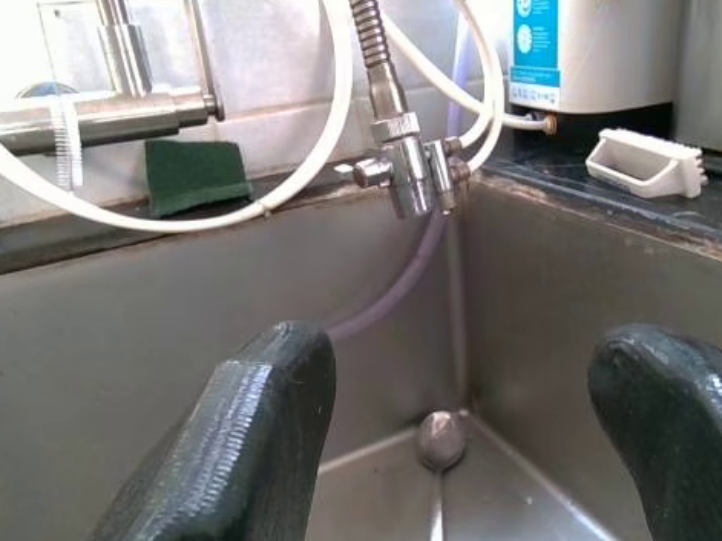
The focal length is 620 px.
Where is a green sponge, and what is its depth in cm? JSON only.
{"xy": [189, 173], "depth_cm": 40.5}
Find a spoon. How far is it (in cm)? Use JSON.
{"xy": [442, 442], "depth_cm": 48.7}
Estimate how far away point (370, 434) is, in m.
0.497
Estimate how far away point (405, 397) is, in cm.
50.2
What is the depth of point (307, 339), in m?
0.091
